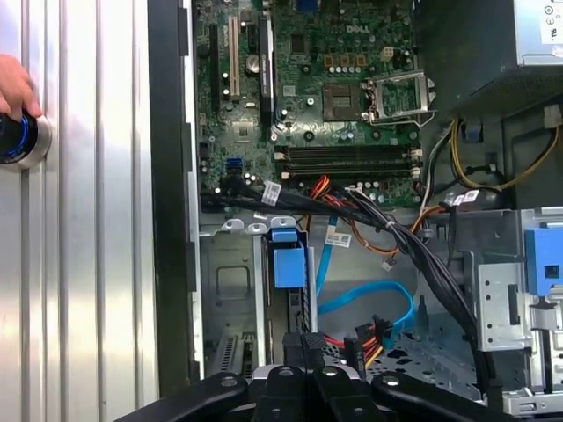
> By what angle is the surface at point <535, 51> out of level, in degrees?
2
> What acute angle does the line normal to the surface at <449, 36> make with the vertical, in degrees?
87
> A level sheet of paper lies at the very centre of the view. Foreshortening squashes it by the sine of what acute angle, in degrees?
86
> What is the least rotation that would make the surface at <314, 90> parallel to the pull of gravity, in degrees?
89
